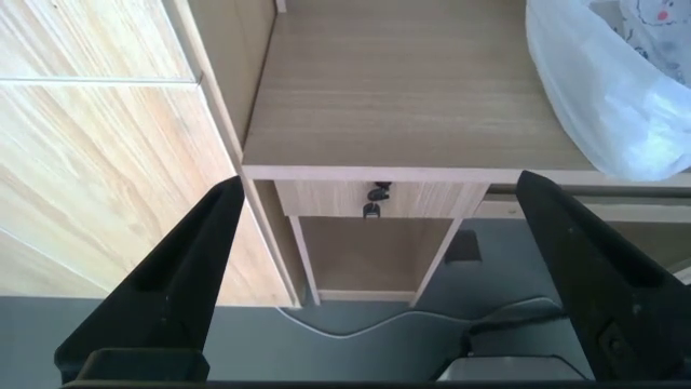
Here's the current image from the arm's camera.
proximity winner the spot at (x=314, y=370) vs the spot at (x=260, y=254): the spot at (x=260, y=254)
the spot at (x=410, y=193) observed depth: 49.3 cm
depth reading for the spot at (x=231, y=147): 42.5 cm
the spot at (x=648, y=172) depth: 38.1 cm
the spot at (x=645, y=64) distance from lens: 34.4 cm
